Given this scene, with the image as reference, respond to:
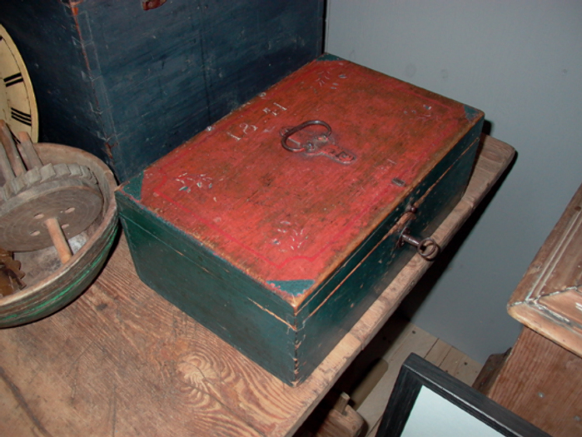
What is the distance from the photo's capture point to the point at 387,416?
688 millimetres

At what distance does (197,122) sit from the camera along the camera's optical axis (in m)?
0.95

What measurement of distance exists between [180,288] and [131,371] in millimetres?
140

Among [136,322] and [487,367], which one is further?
[487,367]

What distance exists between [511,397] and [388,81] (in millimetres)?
586

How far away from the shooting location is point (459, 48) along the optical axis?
3.55 ft

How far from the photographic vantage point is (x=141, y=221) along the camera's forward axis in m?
0.79

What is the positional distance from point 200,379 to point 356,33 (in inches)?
32.4

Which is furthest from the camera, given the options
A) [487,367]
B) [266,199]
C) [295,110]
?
[487,367]

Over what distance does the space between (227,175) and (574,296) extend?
499 mm

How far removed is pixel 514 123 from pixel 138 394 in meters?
0.89

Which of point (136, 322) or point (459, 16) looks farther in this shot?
point (459, 16)

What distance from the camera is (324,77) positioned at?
1.01m

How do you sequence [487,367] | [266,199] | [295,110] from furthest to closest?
[487,367]
[295,110]
[266,199]

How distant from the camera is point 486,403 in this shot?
0.58 meters

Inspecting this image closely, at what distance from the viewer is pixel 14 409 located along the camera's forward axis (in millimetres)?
751

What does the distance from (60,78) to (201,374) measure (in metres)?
0.49

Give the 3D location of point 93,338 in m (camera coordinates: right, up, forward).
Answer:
(-0.31, -0.19, 0.83)

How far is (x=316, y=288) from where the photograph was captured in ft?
2.23

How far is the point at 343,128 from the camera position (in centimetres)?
90

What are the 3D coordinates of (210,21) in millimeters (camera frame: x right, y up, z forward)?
(-131, 319, 862)

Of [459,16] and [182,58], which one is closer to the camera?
[182,58]

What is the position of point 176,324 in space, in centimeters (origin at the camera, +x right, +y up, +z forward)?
(-18, -17, 85)
